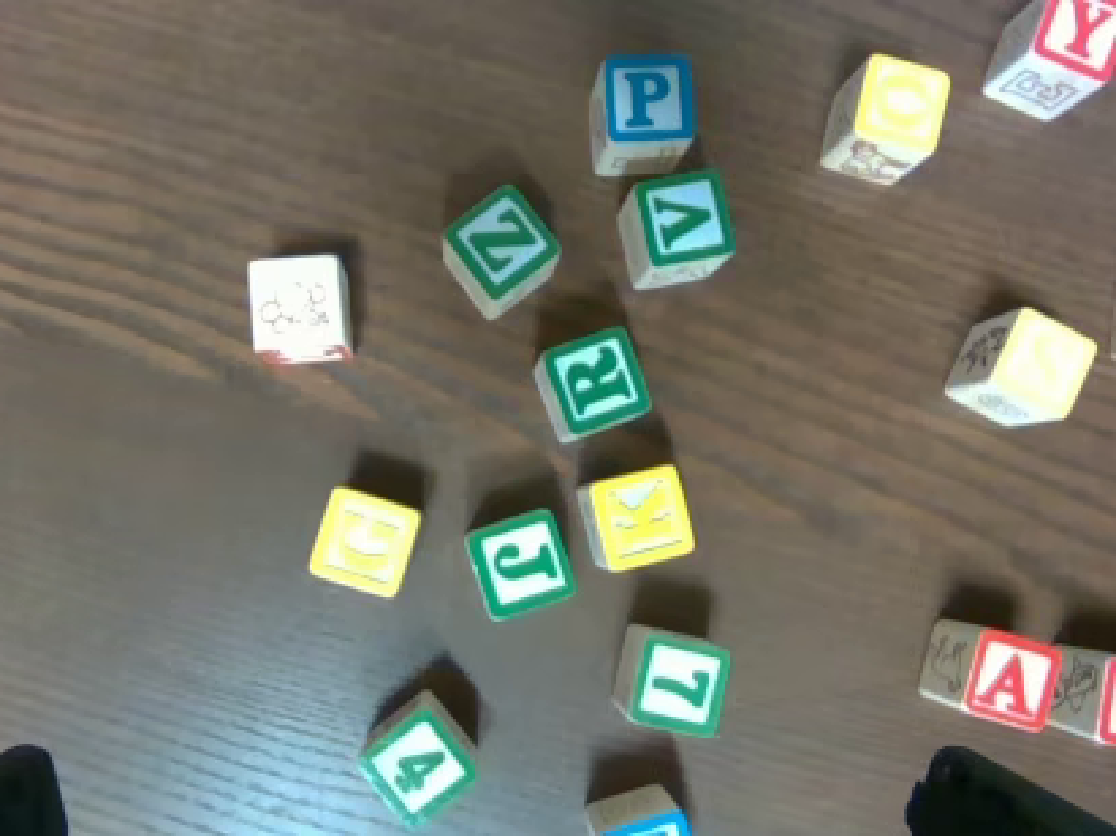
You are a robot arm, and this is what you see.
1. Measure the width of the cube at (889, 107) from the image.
Just about 38 mm.
